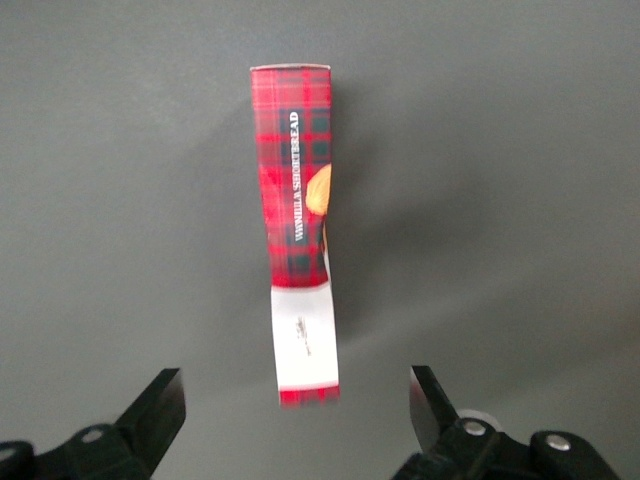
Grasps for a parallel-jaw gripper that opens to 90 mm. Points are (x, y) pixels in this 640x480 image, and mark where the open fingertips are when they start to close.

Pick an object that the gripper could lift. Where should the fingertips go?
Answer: [[254, 249], [342, 244]]

